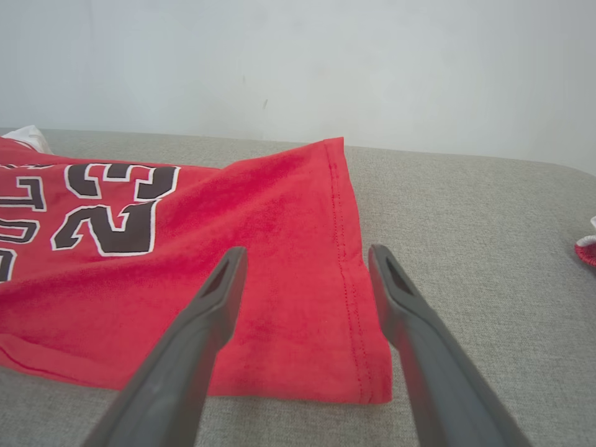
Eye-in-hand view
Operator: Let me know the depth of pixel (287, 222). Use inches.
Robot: 8.4
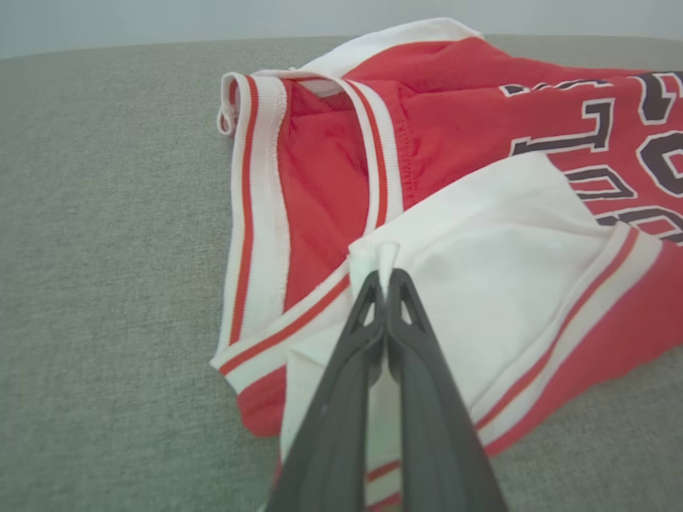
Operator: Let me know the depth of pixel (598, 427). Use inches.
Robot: 4.2
